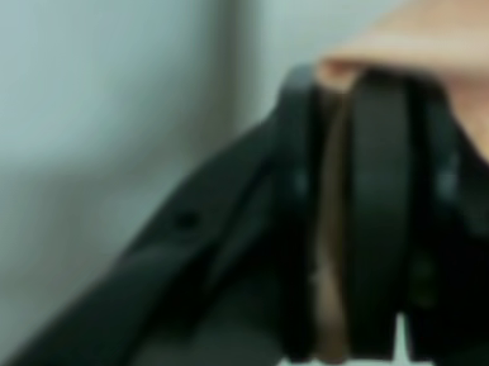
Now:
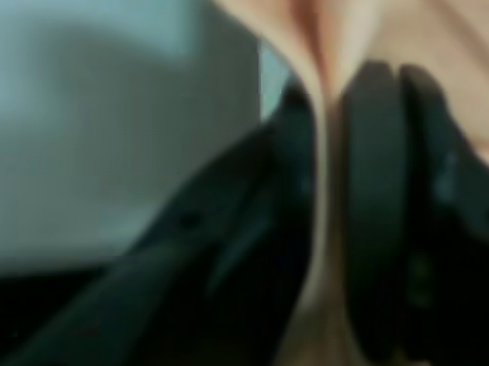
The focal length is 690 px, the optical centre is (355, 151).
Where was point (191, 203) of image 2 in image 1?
on the gripper
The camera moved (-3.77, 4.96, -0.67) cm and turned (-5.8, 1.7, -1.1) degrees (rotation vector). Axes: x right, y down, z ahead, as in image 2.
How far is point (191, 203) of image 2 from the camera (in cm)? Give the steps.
Same point in image 1: it moves with the camera, so can't triangulate
Depth ≈ 9.0 cm
